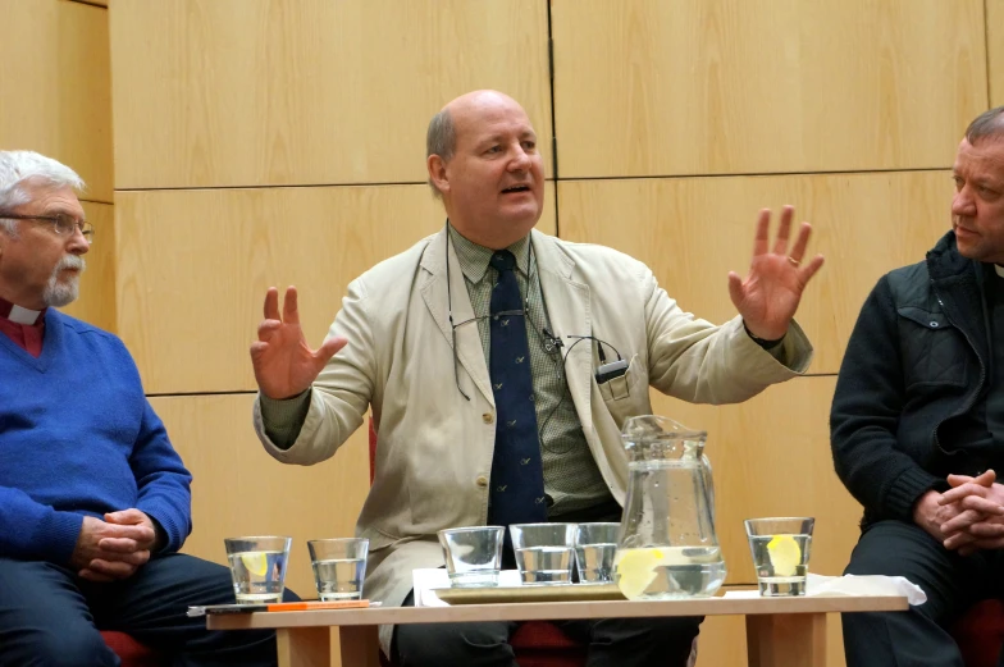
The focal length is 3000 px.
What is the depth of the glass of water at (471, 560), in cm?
390.6
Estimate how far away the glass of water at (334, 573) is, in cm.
389.7
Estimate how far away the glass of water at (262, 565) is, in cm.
388.4
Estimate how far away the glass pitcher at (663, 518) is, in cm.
381.2
